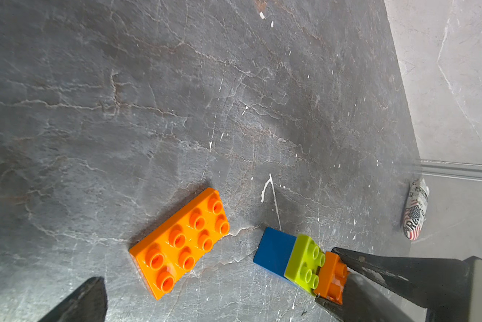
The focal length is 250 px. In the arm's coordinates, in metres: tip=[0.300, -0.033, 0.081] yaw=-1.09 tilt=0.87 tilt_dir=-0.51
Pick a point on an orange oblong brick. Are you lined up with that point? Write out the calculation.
Orange oblong brick: at (166, 255)
Going straight down, the gripper lands at: (148, 247)
Offset right in the picture: about 0.011 m
Offset up in the picture: about -0.007 m
Picture right, in the arm's axes = (cos(yaw), sin(yaw)) = (cos(-1.09), sin(-1.09)) = (0.462, -0.887)
Picture up, in the arm's axes = (-sin(yaw), cos(yaw)) = (0.887, 0.462)
Move = offset right * picture right + offset up * picture up = 0.011 * (0.462, -0.887) + (-0.007) * (0.887, 0.462) = (-0.001, -0.013) m
Target = tip + move = (0.300, -0.033) + (-0.001, -0.013) = (0.299, -0.046) m
Distance to move = sqrt((-0.001)^2 + (-0.013)^2) = 0.013 m
Lined up (within 0.02 m)? 0.013 < 0.02, so yes
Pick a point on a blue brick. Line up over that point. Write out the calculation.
Blue brick: at (275, 249)
Going straight down, the gripper lands at: (148, 247)
Offset right in the picture: about 0.111 m
Offset up in the picture: about -0.031 m
Picture right, in the arm's axes = (cos(yaw), sin(yaw)) = (cos(-1.09), sin(-1.09)) = (0.462, -0.887)
Picture up, in the arm's axes = (-sin(yaw), cos(yaw)) = (0.887, 0.462)
Move = offset right * picture right + offset up * picture up = 0.111 * (0.462, -0.887) + (-0.031) * (0.887, 0.462) = (0.024, -0.113) m
Target = tip + move = (0.300, -0.033) + (0.024, -0.113) = (0.324, -0.146) m
Distance to move = sqrt(0.024^2 + (-0.113)^2) = 0.116 m
Lined up before the move (within 0.02 m)? 0.116 >= 0.02, so no
